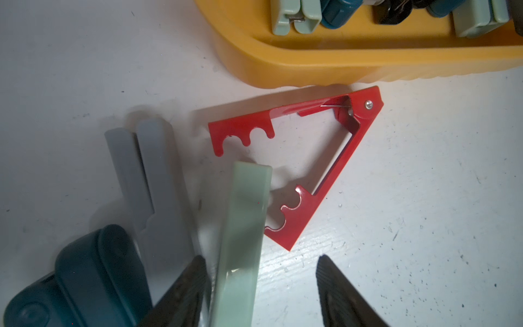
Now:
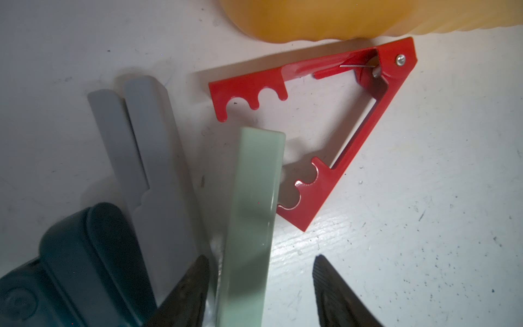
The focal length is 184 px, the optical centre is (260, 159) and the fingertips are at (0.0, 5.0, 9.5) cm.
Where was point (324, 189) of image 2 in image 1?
[307, 212]
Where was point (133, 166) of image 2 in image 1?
[141, 193]
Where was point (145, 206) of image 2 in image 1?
[150, 229]
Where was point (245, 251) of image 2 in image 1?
[236, 268]
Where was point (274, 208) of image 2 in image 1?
[263, 229]
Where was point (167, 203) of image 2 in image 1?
[169, 225]
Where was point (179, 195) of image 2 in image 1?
[180, 218]
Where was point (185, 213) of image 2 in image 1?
[184, 235]
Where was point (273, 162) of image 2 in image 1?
[261, 191]
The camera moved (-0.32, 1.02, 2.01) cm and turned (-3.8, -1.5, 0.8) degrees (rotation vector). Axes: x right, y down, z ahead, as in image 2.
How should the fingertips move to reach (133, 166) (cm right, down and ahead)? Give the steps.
Same point in image 1: (141, 193)
Lens distortion: small, but non-square pixels can throw off triangulation
Depth ≈ 10.4 cm
Right of the camera = (x - centre x) * depth / focal length = (133 - 260) * 10.4 / 184 = -7.2 cm
Down from the camera = (y - centre y) * depth / focal length = (166 - 159) * 10.4 / 184 = 0.4 cm
Offset = (right, down, depth) - fingertips = (-7.2, 0.4, 10.4) - (0.0, 5.0, 9.5) = (-7.2, -4.6, 0.9) cm
Between the fingers? no
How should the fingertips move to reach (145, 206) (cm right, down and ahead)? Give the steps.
Same point in image 1: (150, 229)
Lens distortion: small
With the camera's turn undone = (150, 229) rotated by (3.8, 1.5, -0.8) degrees = (160, 216)
Parallax in x = 160 - 145 = 15 px
Pixels from centre = 160 - 260 = -100 px
Depth = (focal length * move right - pixels from centre * move ahead) / parallax = (184 * (-0.32) - (-100) * 2.01) / 15 = (-58.88 - (-201)) / 15 = 142.12 / 15 = 9.5 cm
Right of the camera = (x - centre x) * depth / focal length = (145 - 260) * 9.5 / 184 = -5.9 cm
Down from the camera = (y - centre y) * depth / focal length = (206 - 159) * 9.5 / 184 = 2.4 cm
Offset = (right, down, depth) - fingertips = (-5.9, 2.4, 9.5) - (0.0, 5.0, 9.5) = (-5.9, -2.6, 0.0) cm
Between the fingers? no
